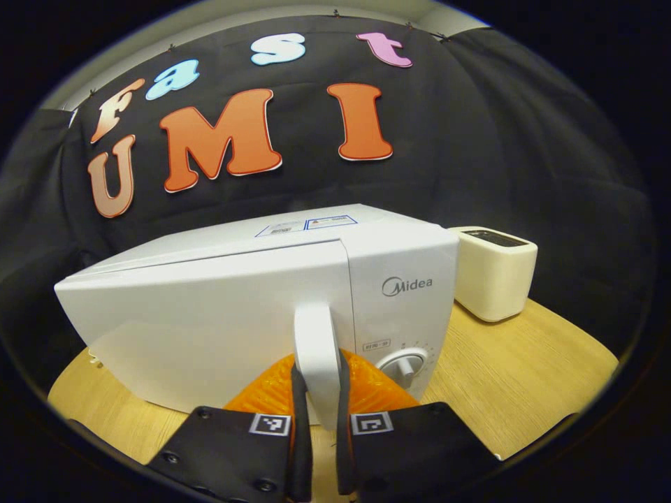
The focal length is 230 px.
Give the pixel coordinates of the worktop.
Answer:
[518,377]

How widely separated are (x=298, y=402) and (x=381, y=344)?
0.237ft

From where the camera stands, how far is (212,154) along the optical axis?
483 millimetres

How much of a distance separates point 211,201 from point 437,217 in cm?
64.6

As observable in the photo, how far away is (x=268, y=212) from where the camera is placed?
56.2 cm

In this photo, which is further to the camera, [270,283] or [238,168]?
[238,168]

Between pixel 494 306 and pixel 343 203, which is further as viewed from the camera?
pixel 343 203

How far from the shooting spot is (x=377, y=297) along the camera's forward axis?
0.397ft

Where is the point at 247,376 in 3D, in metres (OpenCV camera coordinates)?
(-0.062, 0.103, 0.128)

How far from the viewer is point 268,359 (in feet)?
0.41

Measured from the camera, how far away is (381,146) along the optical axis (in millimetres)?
532

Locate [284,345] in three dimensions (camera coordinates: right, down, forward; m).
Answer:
(-0.030, 0.065, 0.122)

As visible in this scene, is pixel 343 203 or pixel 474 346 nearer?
pixel 474 346

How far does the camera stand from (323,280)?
0.11 m

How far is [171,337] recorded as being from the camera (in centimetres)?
11.3

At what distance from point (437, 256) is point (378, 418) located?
9.9 cm

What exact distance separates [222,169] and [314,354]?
23.15 inches

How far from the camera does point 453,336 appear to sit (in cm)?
30.1
